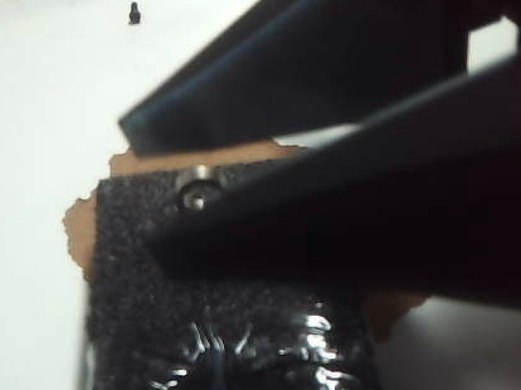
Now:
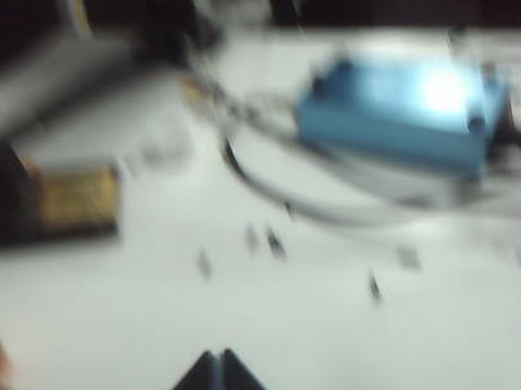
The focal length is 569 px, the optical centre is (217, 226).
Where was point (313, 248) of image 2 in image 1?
out of view
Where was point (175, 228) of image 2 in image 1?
out of view
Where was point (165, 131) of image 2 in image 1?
out of view
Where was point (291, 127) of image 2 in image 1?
out of view
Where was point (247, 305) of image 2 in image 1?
[3, 59]
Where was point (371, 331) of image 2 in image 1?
[162, 60]
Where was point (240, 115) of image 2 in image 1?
out of view
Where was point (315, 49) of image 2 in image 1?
out of view
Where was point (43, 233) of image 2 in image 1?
out of view
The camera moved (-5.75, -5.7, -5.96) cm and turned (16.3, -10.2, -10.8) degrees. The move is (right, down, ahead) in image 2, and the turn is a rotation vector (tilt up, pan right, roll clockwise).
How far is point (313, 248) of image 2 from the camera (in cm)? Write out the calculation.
Same point in image 1: out of view, so can't triangulate
Depth ≈ 37.9 cm
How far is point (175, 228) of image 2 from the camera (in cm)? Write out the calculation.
Same point in image 1: out of view, so can't triangulate
Depth ≈ 39.8 cm
